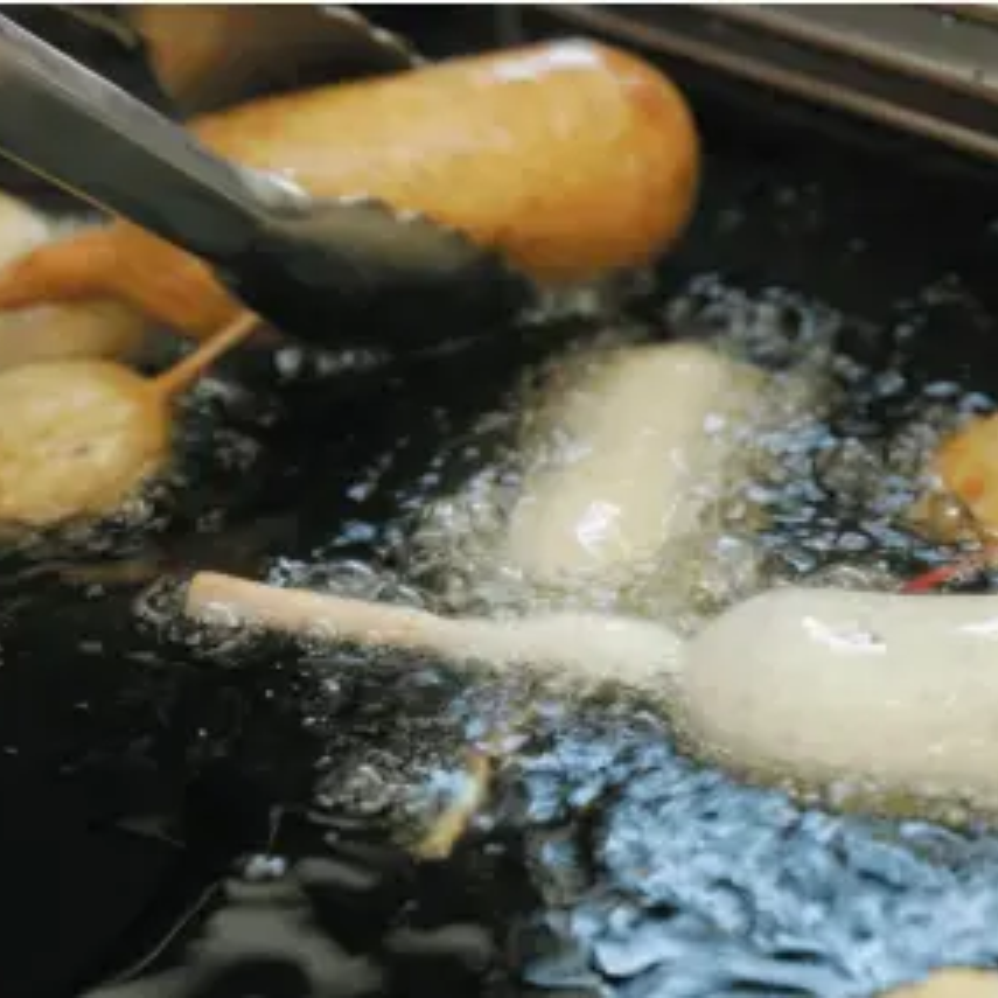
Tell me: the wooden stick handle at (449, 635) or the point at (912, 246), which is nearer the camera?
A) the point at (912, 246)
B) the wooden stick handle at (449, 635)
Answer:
B
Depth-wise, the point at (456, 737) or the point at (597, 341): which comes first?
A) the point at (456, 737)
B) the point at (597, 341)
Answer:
A
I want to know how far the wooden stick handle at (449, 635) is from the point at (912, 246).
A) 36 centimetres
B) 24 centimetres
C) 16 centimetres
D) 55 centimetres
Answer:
C
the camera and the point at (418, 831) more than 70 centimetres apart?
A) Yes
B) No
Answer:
B
